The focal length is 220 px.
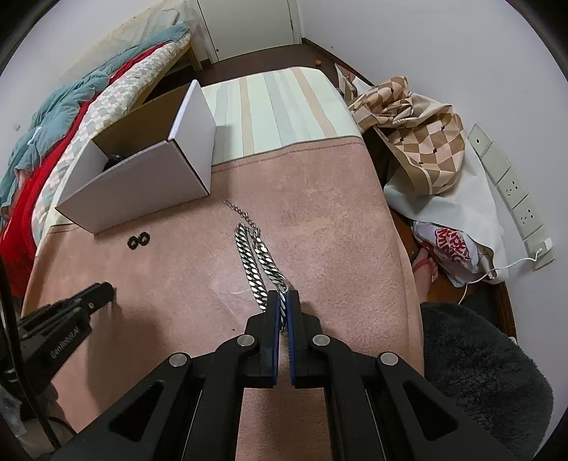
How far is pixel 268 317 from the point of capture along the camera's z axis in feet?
0.29

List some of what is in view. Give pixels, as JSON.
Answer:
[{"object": "dark fuzzy seat", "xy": [479, 372]}, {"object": "silver chain", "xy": [255, 256]}, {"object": "power strip", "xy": [510, 199]}]

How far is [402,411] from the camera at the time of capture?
0.124 feet

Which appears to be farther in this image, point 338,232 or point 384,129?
point 384,129

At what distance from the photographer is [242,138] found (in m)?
0.22

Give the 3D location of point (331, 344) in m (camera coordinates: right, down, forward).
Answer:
(0.017, 0.037, 0.070)

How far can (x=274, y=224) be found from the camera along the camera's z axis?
167 millimetres

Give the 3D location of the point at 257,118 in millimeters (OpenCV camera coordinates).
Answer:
(-30, -146, 231)

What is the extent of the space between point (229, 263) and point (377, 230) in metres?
0.11

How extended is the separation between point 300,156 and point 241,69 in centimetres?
177.3

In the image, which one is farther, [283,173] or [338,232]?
[283,173]

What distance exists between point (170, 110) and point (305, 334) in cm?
26.8

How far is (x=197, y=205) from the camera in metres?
0.19

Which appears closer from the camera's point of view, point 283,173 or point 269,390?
point 269,390

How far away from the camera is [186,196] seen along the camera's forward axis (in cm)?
18.4

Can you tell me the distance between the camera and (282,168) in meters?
0.19

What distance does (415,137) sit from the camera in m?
0.50

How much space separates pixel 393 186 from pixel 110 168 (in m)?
0.66
